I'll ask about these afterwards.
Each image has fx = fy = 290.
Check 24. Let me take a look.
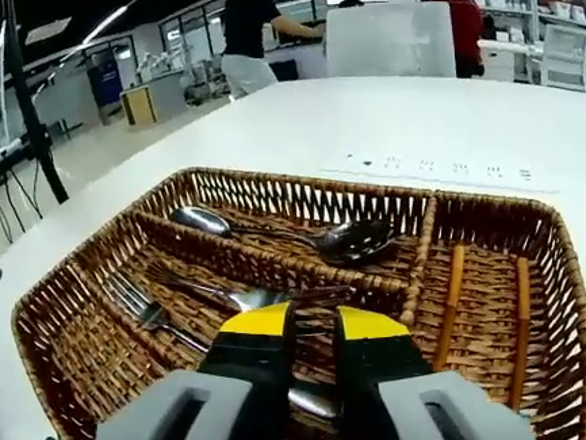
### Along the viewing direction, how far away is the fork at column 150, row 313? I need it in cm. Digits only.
19.1

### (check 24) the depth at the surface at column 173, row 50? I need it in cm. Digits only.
471.3

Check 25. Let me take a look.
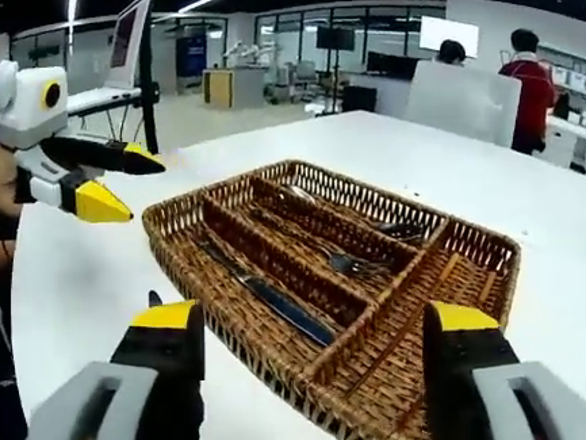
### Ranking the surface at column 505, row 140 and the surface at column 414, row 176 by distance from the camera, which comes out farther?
surface at column 505, row 140

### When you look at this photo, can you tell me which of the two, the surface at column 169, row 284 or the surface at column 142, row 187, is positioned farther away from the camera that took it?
surface at column 142, row 187

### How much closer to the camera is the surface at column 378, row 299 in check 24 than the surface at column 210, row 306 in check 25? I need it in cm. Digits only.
6.3

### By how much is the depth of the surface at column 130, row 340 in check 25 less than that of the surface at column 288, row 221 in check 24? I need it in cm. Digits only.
18.3

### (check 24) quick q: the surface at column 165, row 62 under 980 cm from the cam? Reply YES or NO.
YES

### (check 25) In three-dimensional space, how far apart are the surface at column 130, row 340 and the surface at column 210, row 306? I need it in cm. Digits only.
13.3

